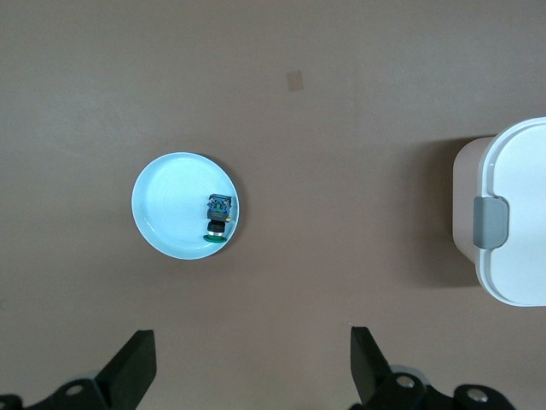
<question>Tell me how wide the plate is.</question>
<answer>18.6 cm.</answer>
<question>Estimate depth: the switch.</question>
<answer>54.2 cm.</answer>
